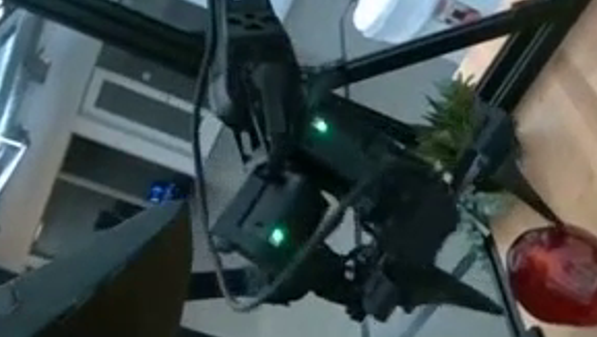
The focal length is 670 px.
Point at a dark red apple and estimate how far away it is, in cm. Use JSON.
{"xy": [573, 290], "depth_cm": 47.7}
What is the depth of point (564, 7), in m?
0.697
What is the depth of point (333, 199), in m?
0.498
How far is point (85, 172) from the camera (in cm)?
515.8
